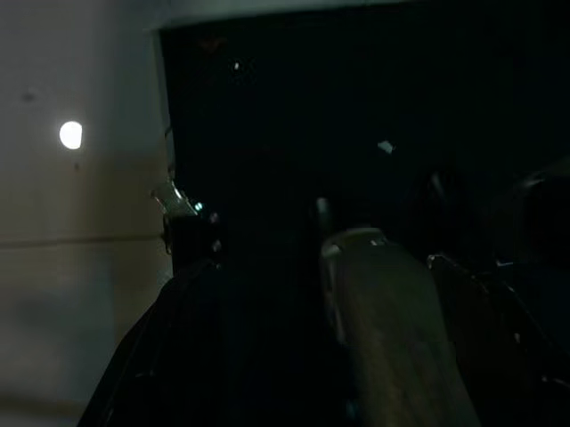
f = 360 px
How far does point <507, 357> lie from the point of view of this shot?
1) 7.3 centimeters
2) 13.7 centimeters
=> 1
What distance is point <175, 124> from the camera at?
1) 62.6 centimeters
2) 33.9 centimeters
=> 1
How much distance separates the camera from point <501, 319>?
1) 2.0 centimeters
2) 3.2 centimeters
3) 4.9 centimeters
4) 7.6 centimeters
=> 4
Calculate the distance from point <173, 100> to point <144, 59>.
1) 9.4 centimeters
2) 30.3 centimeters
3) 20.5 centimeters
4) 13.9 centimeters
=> 1
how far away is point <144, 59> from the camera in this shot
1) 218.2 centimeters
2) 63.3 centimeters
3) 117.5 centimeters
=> 2
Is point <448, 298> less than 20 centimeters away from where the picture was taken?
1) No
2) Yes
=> 2
